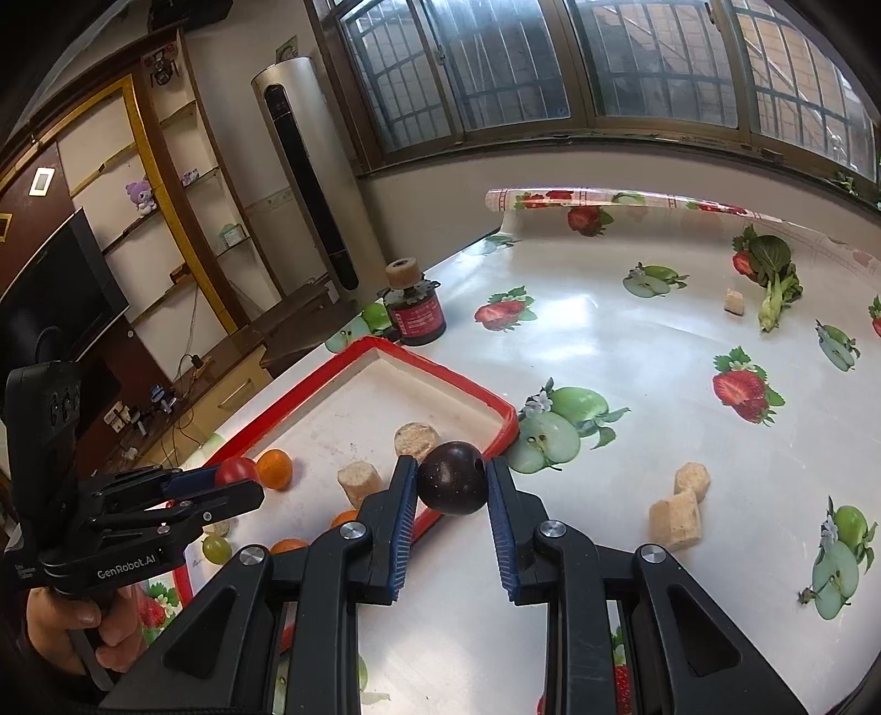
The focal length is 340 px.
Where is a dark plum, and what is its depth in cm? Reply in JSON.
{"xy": [451, 480], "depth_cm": 11.4}
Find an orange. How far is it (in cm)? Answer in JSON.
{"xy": [273, 467], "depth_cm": 25.0}
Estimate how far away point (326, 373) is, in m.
0.34
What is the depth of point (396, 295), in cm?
36.0
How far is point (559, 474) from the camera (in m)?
0.21
